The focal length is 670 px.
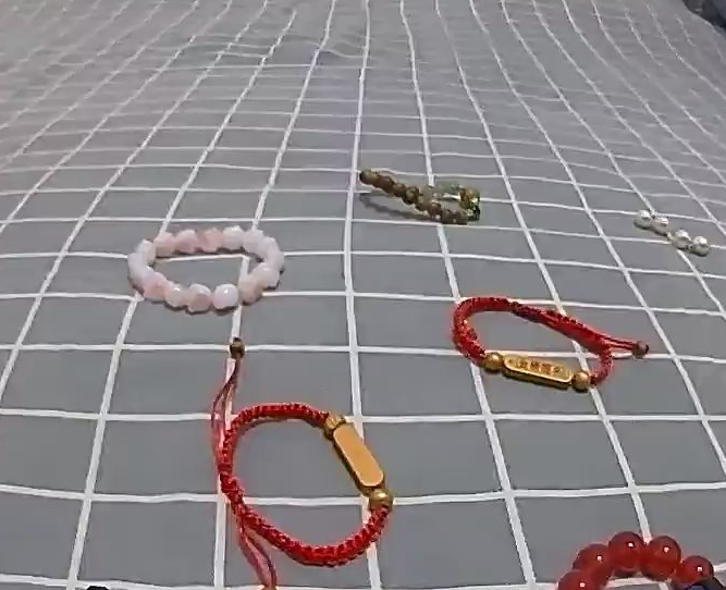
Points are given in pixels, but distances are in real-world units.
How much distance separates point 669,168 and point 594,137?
0.233 ft

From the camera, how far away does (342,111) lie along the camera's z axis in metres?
0.528

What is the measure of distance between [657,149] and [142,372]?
46.6cm

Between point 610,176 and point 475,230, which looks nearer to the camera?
point 475,230

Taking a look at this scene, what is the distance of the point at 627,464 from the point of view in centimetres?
23.6

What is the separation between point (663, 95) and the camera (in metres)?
0.692

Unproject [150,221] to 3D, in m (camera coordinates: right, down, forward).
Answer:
(-0.117, -0.043, 0.359)

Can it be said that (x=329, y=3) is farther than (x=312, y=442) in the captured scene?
Yes

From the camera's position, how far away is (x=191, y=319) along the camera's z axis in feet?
0.945

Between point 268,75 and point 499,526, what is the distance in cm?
50.6

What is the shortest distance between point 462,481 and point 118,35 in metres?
0.721

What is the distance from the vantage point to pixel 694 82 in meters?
0.767

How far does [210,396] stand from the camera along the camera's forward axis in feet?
0.828

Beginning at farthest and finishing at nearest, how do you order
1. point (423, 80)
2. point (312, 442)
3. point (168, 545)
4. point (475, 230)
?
point (423, 80)
point (475, 230)
point (312, 442)
point (168, 545)

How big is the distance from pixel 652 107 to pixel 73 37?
67.3cm

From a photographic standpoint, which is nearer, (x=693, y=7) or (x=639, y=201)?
(x=639, y=201)

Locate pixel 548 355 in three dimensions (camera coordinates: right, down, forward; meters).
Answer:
(0.080, 0.025, 0.282)

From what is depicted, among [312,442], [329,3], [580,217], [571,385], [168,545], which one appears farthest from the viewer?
[329,3]

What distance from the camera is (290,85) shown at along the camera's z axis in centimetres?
58.3

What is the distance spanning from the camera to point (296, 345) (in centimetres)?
27.7

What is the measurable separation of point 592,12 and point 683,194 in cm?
60.5

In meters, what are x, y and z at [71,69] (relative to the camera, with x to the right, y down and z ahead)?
(-0.307, -0.250, 0.638)

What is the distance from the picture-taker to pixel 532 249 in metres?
0.354
